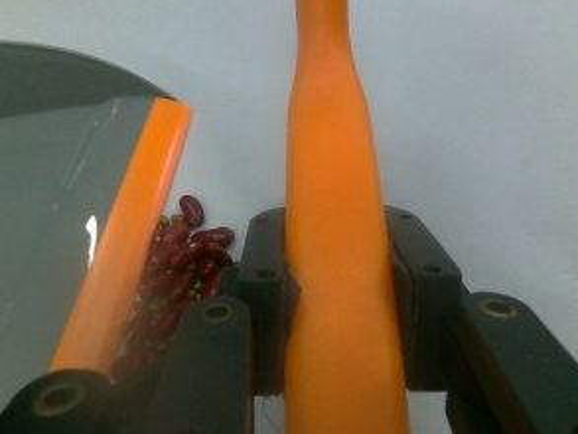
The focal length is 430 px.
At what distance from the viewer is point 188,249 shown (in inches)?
5.98

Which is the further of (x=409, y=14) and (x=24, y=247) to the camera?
(x=409, y=14)

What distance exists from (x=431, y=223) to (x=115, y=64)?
0.169 m

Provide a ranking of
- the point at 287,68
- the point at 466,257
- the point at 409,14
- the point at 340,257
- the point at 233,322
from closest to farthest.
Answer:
the point at 233,322 → the point at 340,257 → the point at 466,257 → the point at 287,68 → the point at 409,14

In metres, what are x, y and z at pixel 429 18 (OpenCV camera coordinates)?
(0.078, -0.110, 0.236)

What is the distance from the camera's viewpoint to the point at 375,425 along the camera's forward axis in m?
0.072

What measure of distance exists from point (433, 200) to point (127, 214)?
4.61 inches

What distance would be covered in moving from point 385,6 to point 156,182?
0.173 m

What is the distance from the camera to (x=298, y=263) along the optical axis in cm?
9.1

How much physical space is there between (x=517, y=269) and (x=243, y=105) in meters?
0.135

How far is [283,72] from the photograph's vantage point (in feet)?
0.696

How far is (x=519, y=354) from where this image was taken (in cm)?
5.8

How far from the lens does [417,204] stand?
0.173 metres

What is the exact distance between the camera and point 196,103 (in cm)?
20.0

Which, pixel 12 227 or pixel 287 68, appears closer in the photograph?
pixel 12 227

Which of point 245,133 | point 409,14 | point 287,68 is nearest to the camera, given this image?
point 245,133

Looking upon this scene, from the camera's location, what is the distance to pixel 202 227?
0.167 meters

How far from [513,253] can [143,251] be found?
136mm

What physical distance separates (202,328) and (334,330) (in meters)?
0.026

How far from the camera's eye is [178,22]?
9.08 inches

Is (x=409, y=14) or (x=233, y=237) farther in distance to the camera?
(x=409, y=14)

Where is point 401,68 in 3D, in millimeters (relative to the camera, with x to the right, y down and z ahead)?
(57, -75, 215)

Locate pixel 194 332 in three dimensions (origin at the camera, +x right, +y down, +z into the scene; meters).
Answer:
(-0.015, 0.018, 0.066)
